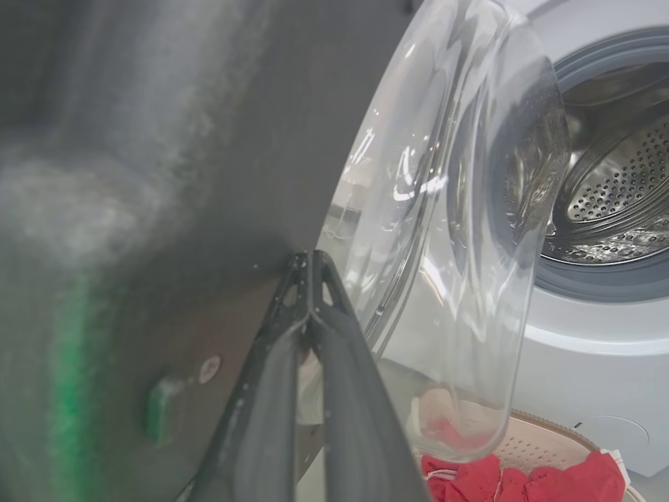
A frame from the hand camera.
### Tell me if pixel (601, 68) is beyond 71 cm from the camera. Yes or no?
No

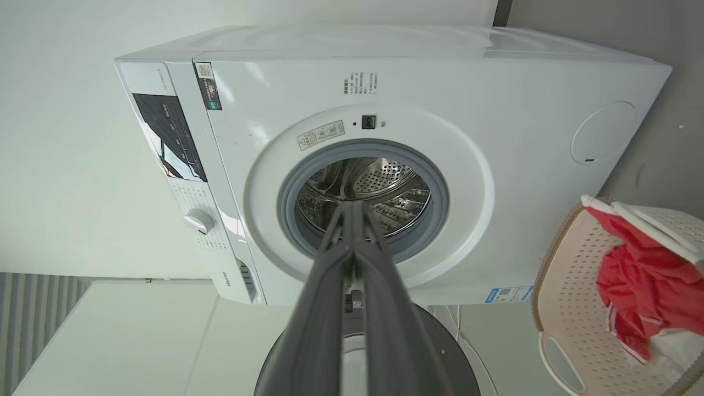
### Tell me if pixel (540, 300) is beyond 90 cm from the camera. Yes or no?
No

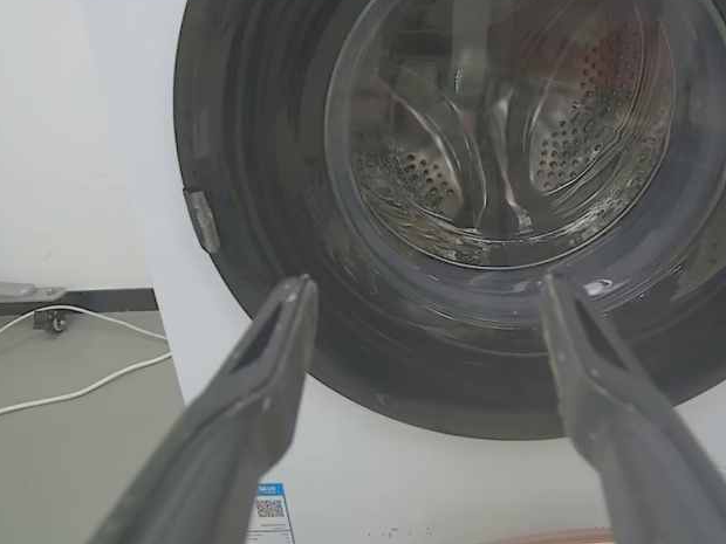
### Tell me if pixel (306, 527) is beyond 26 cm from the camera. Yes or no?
Yes

